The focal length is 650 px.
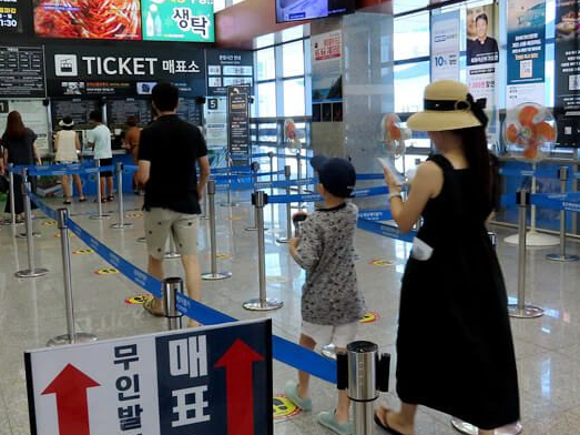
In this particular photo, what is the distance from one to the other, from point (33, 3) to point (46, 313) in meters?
9.26

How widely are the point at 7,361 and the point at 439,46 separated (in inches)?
288

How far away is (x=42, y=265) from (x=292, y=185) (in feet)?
8.99

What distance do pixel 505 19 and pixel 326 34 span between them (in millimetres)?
2860

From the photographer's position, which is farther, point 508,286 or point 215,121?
point 215,121

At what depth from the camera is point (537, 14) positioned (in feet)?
25.5

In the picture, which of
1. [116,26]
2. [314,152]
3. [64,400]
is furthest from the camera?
[116,26]

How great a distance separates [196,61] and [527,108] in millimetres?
8678

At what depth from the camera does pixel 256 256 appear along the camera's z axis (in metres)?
6.94

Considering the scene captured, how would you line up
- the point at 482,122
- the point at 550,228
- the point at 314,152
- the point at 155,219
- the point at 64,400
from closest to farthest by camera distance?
1. the point at 64,400
2. the point at 482,122
3. the point at 155,219
4. the point at 550,228
5. the point at 314,152

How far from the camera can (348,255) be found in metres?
3.05

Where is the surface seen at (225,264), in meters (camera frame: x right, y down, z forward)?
(-0.65, 0.47, 6.62)

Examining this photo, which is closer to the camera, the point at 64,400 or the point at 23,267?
the point at 64,400

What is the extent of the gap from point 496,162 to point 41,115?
29.1 feet

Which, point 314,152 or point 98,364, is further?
point 314,152

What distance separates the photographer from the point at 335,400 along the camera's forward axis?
3391 millimetres

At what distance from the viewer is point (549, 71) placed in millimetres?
7781

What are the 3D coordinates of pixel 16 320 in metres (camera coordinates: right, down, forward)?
(-2.04, 0.76, 4.85)

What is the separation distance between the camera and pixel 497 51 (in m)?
8.33

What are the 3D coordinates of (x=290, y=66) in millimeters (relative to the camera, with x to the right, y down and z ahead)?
(0, -3345, 14138)

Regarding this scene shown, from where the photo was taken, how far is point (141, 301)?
5.33 metres

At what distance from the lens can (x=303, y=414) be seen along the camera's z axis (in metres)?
3.26

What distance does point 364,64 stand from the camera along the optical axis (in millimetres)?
9931
